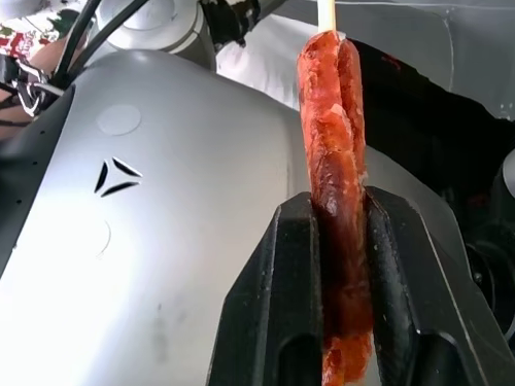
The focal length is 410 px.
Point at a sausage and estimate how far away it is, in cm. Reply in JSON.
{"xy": [329, 60], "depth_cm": 9.8}
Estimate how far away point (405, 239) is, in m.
0.072
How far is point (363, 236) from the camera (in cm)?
8.4
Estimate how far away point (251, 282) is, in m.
0.066
